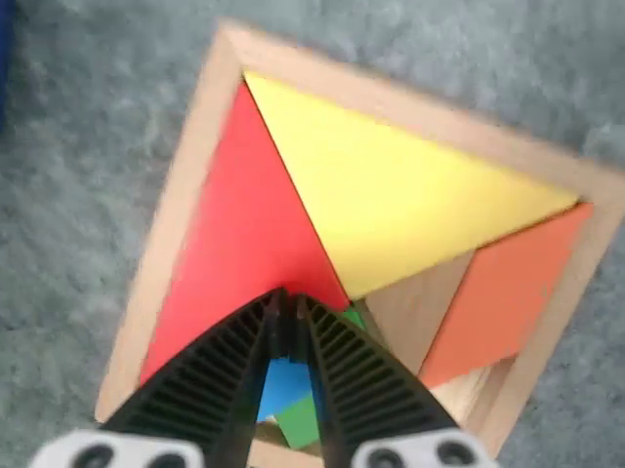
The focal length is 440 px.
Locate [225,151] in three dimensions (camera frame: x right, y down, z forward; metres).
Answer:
(-0.025, -0.022, 0.116)

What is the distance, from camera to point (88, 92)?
0.397ft

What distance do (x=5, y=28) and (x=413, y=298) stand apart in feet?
0.426

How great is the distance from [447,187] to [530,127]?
0.033 meters

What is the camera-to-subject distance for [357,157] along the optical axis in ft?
0.383

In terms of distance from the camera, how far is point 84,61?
0.119 meters

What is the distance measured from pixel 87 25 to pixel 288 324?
9.6 centimetres

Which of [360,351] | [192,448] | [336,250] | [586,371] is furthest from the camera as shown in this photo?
[586,371]

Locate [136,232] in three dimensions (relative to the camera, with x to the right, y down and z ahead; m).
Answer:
(-0.054, -0.001, 0.129)

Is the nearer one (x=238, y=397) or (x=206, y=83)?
(x=238, y=397)

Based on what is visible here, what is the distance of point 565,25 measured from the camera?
0.123 metres

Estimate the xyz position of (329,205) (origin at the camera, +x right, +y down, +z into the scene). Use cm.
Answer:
(0.2, -0.8, 11.9)

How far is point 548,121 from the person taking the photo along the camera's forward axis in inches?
4.99

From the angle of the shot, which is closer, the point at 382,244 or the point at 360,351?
the point at 360,351

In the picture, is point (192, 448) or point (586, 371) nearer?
point (192, 448)

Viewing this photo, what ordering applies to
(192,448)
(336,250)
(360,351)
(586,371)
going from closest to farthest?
(192,448)
(360,351)
(336,250)
(586,371)

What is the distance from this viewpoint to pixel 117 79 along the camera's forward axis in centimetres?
12.1

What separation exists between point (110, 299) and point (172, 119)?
57 millimetres

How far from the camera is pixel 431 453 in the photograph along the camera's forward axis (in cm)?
7.2

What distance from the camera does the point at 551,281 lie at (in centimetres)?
12.6

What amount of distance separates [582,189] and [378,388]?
0.081 m

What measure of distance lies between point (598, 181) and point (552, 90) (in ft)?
0.095

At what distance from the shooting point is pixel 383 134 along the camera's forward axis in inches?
4.57
